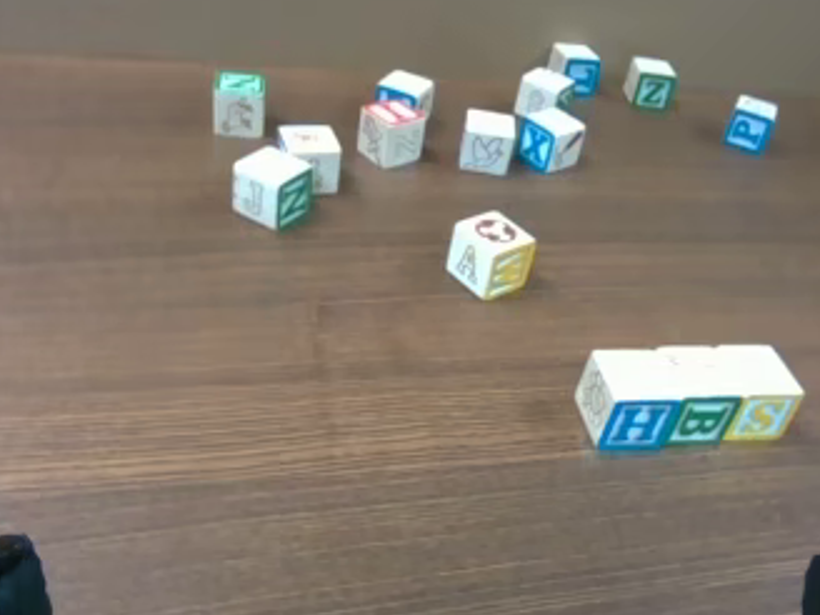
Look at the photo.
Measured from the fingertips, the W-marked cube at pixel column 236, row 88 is 442 mm away.
